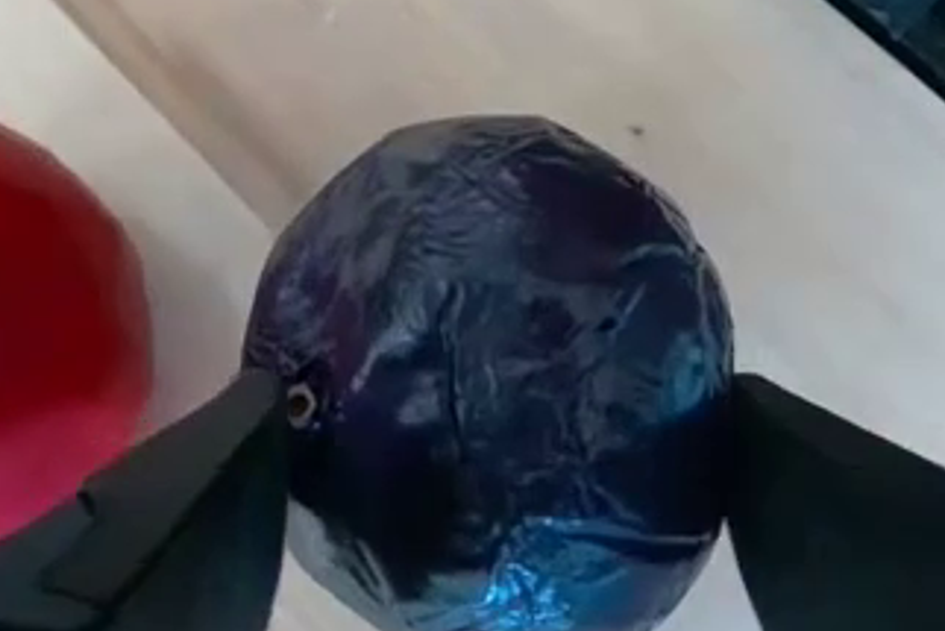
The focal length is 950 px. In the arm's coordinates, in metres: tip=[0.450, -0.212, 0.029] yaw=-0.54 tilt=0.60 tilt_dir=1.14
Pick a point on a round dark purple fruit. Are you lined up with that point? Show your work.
Round dark purple fruit: at (497, 388)
Going straight down, the gripper lands at: (523, 420)
Error right in the picture ≈ -0.003 m
Error up in the picture ≈ 0.002 m
Picture right, in the arm's axes = (cos(yaw), sin(yaw)) = (cos(-0.54), sin(-0.54)) = (0.858, -0.514)
Picture up, in the arm's axes = (-sin(yaw), cos(yaw)) = (0.514, 0.858)
Move = error right * picture right + error up * picture up = -0.003 * (0.858, -0.514) + 0.002 * (0.514, 0.858) = (-0.002, 0.003) m
Goal = tip + move = (0.450, -0.212) + (-0.002, 0.003) = (0.448, -0.209) m
Length of the move = sqrt((-0.002)^2 + 0.003^2) = 0.004 m
Lined up (within 0.02 m)? 0.004 < 0.02, so yes
